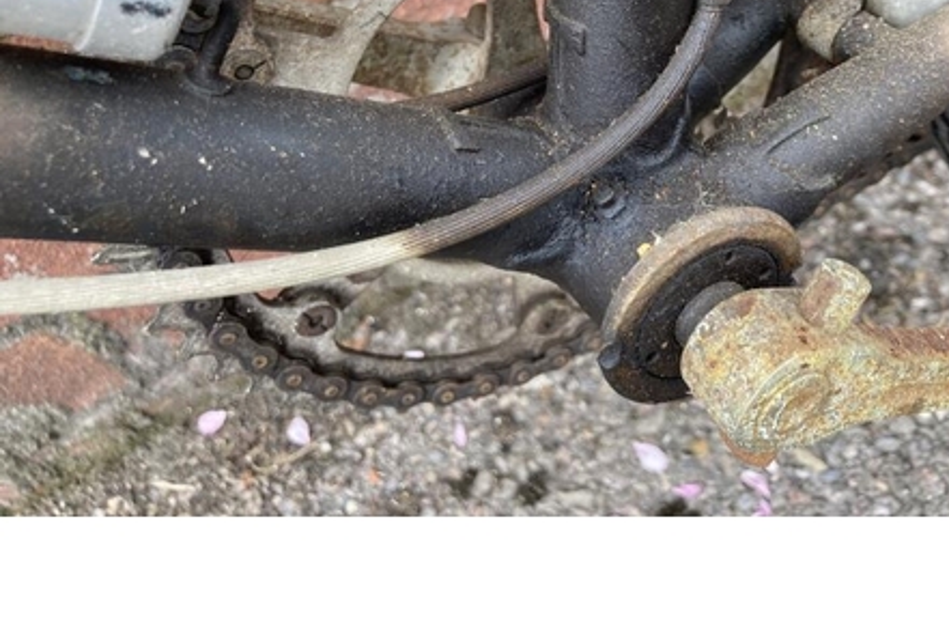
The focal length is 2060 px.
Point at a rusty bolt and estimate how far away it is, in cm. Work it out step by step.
Location: (833, 296)
Opposite edges: (814, 324), (853, 268)
Span in pixels = √((853 − 814)² + (324 − 268)²) = 68 px
True span ≈ 1.2 cm
Distance = focal length × true span ÷ span in pixels = 2060 × 1.2 ÷ 68 = 36.4 cm
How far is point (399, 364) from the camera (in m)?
0.43
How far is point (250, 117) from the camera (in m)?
0.34
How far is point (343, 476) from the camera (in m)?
0.49
